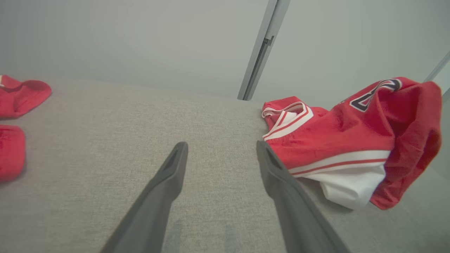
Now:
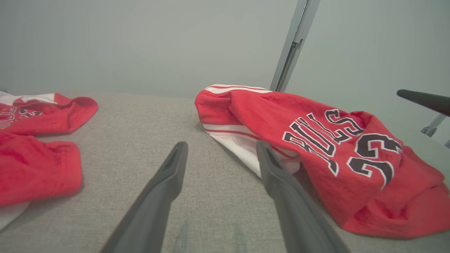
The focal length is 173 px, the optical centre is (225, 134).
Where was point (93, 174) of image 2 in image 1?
[37, 159]
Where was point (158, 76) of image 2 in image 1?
[126, 64]
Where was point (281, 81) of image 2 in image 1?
[253, 79]
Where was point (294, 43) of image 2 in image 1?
[265, 39]
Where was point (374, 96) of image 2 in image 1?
[339, 95]
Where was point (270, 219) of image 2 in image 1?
[220, 202]
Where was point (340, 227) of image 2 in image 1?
hidden
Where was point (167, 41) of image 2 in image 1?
[136, 28]
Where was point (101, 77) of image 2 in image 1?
[62, 62]
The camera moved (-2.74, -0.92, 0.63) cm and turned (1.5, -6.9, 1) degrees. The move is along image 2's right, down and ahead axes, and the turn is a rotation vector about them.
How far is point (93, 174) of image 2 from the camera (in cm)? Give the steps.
In image 1: (37, 159)
Lens distortion: too large to triangulate
Depth ≈ 17.6 cm
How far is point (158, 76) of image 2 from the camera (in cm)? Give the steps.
In image 1: (126, 64)
Lens distortion: small
Without the rotation = (126, 64) rotated by (-1.5, 6.9, -1) degrees = (152, 75)
Disparity in x = 152 - 158 = -6 px, too small to triangulate
Depth ≈ 59.1 cm
